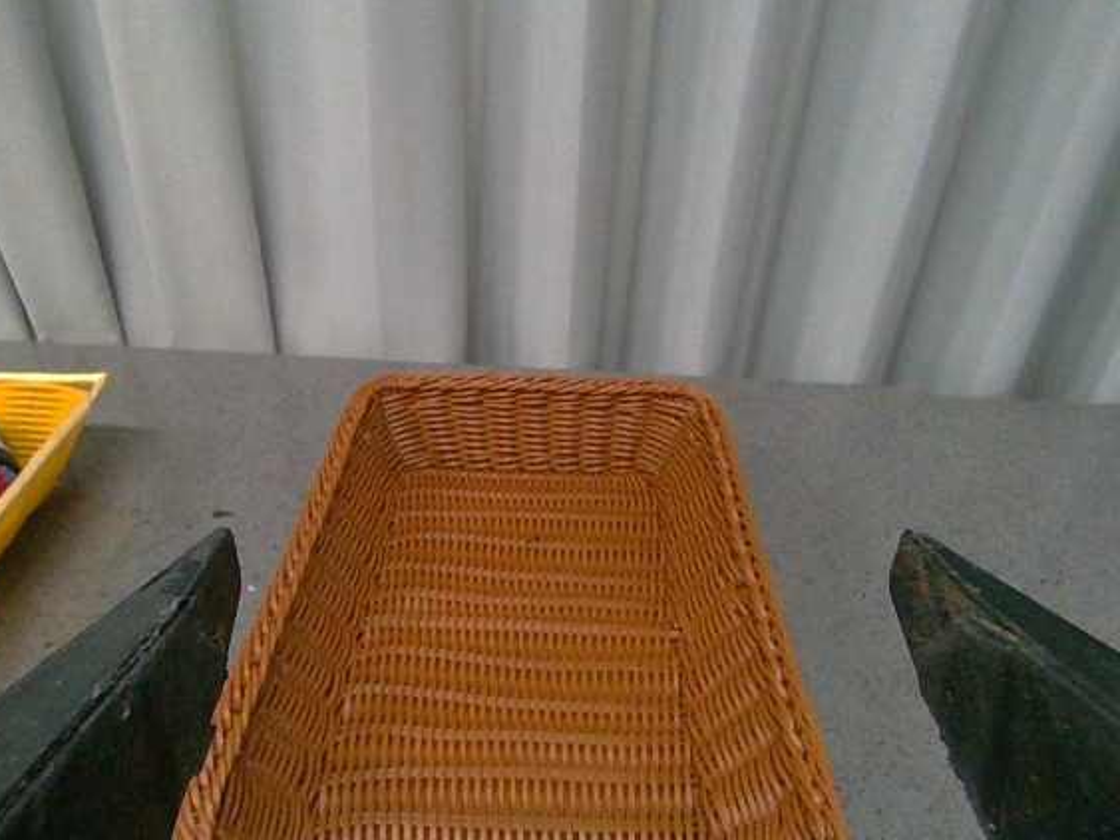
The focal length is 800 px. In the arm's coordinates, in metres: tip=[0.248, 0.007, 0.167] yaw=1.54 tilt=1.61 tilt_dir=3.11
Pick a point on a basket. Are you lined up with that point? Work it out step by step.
Basket: at (293, 639)
Going straight down, the gripper lands: below the image
Gap right in the image ≈ -0.101 m
Gap up in the image ≈ 0.190 m
Image right, in the arm's axes = (cos(yaw), sin(yaw)) = (cos(1.54), sin(1.54)) = (0.031, 1.000)
Image up, in the arm's axes = (-sin(yaw), cos(yaw)) = (-1.000, 0.031)
Move = gap right · image right + gap up · image up = -0.101 · (0.031, 1.000) + 0.190 · (-1.000, 0.031) = (-0.193, -0.095) m
New position = tip + move = (0.248, 0.007) + (-0.193, -0.095) = (0.055, -0.088) m
Length of the move = √((-0.193)² + (-0.095)²) = 0.215 m
Lined up (within 0.02 m)? 0.215 ≥ 0.02, so no
